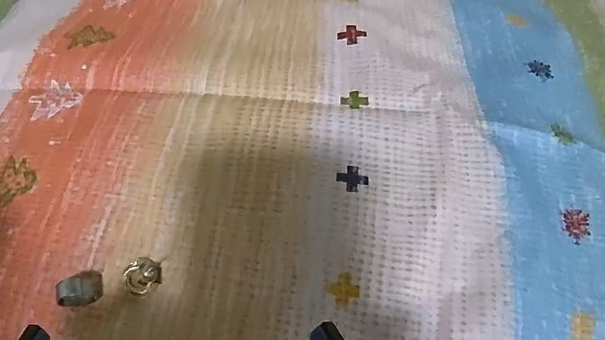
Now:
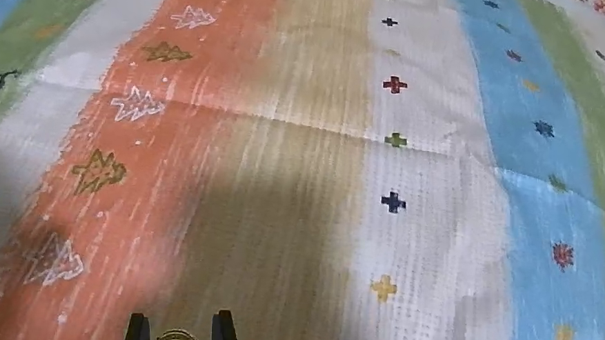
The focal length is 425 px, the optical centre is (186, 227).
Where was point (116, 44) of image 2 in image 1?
[39, 36]
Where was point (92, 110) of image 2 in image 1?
[11, 112]
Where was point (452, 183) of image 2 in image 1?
[428, 145]
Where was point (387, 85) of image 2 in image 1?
[341, 36]
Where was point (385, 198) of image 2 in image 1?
[342, 174]
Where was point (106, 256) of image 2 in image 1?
[15, 278]
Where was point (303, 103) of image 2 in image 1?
[239, 70]
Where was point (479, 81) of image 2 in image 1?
[456, 20]
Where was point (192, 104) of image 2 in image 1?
[114, 89]
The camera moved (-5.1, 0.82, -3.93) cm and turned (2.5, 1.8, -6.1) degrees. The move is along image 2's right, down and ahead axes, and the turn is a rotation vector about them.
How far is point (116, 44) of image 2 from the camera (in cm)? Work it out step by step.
In image 1: (39, 36)
Lens distortion: too large to triangulate
Depth ≈ 35.5 cm
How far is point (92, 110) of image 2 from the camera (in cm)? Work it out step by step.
In image 1: (11, 112)
Lens distortion: too large to triangulate
Depth ≈ 31.3 cm
